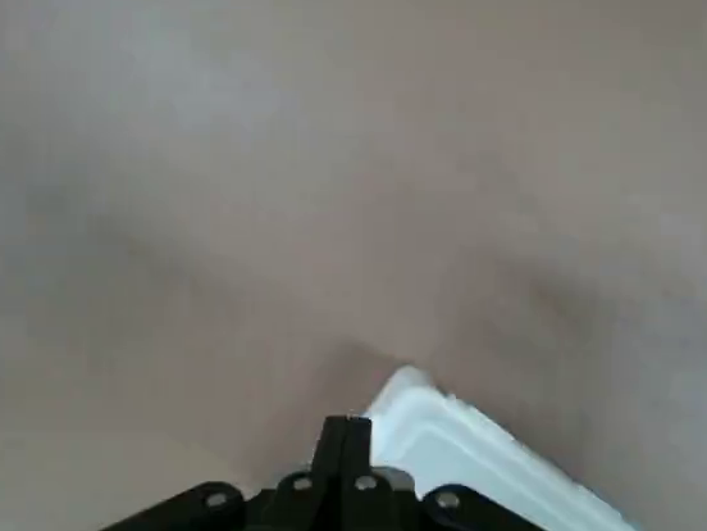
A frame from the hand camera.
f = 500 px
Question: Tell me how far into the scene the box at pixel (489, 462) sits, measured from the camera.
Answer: 30.5 cm

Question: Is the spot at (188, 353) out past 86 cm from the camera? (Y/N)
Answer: N

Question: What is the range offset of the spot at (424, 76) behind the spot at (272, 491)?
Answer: 32.5 cm

